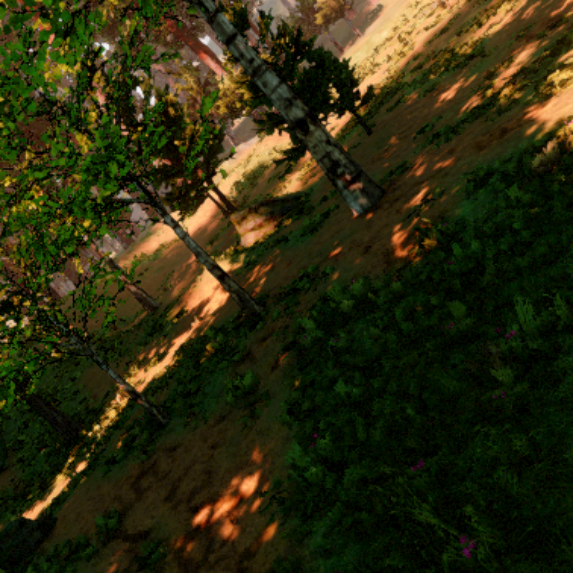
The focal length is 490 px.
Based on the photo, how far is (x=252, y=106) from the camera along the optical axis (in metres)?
15.3

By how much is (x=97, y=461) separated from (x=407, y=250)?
8.82m

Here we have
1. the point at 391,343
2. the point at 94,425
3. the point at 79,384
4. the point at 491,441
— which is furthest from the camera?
the point at 79,384

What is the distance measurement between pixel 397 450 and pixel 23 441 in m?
16.0

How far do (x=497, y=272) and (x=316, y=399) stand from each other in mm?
2856

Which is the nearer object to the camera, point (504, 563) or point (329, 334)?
point (504, 563)

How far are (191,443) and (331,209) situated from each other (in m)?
8.03

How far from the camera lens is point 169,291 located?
24.6m

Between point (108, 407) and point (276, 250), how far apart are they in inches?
291

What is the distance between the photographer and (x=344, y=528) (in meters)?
4.69

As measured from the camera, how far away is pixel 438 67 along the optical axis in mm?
19347

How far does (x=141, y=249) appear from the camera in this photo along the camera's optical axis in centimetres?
3541

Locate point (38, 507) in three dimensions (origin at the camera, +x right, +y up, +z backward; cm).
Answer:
(-709, -633, -1233)

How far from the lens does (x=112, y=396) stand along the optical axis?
15.7 metres

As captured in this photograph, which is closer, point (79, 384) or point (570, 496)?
point (570, 496)

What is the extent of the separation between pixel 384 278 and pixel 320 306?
4.49 feet

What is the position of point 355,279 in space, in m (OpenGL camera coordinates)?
(1.21, 0.07, -9.46)

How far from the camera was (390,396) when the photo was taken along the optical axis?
592 centimetres

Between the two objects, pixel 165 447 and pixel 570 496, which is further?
pixel 165 447

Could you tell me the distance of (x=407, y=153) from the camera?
47.2 ft

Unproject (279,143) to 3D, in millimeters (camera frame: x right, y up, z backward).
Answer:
(-754, 9451, -34728)

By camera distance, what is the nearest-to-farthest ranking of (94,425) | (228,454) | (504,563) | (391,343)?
(504,563)
(391,343)
(228,454)
(94,425)

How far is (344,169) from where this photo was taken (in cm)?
1170
